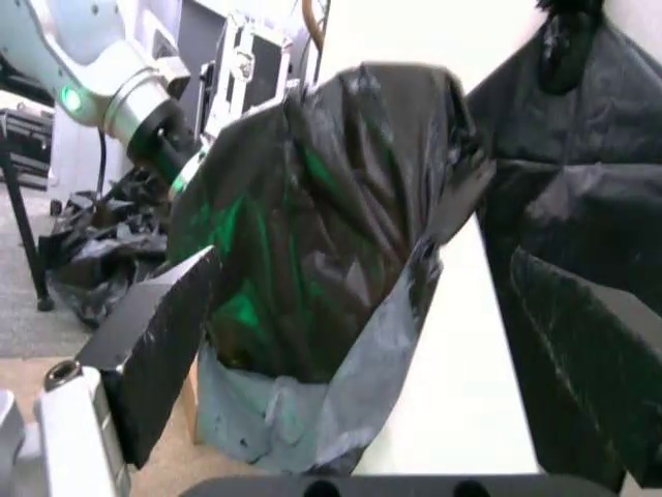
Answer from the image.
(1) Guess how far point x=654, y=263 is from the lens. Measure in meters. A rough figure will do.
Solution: 0.27 m.
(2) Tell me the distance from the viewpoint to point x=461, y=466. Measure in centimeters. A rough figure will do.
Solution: 43 cm.
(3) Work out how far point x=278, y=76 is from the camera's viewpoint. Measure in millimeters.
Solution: 1258 mm.
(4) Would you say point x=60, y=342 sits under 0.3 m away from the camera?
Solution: Nope.
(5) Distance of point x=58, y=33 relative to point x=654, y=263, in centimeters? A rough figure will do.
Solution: 53 cm.
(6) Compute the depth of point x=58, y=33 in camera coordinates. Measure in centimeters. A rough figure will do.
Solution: 29 cm.
